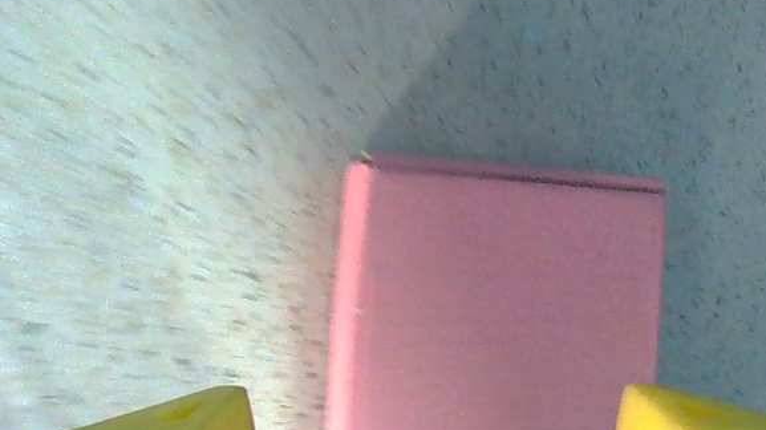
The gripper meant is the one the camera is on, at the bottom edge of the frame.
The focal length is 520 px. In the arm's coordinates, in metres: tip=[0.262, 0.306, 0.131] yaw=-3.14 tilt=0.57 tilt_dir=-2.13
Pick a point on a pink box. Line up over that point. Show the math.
Pink box: at (497, 305)
Going straight down, the gripper lands at: (346, 324)
Offset right in the picture ≈ 0.056 m
Offset up in the picture ≈ 0.004 m
Picture right, in the arm's axes = (cos(yaw), sin(yaw)) = (cos(-3.14), sin(-3.14)) = (-1.000, -0.002)
Picture up, in the arm's axes = (-sin(yaw), cos(yaw)) = (0.002, -1.000)
Move = offset right × picture right + offset up × picture up = 0.056 × (-1.000, -0.002) + 0.004 × (0.002, -1.000) = (-0.056, -0.004) m
Goal = tip + move = (0.262, 0.306) + (-0.056, -0.004) = (0.206, 0.302) m
Distance to move = √((-0.056)² + (-0.004)²) = 0.056 m
Lined up before moving (within 0.02 m)? 0.056 ≥ 0.02, so no
